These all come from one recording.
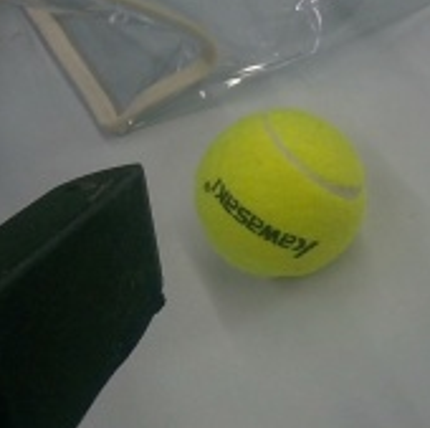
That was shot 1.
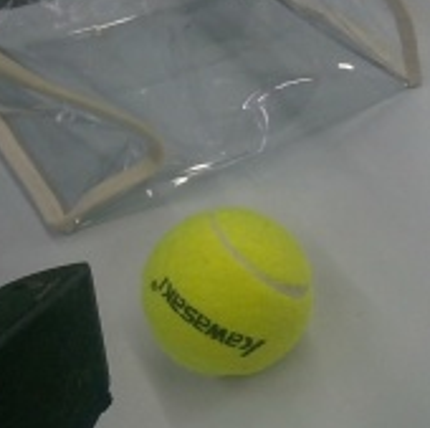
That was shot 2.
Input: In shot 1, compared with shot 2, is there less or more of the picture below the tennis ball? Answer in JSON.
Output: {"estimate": "more"}
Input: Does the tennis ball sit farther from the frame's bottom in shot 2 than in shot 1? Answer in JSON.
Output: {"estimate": "no"}
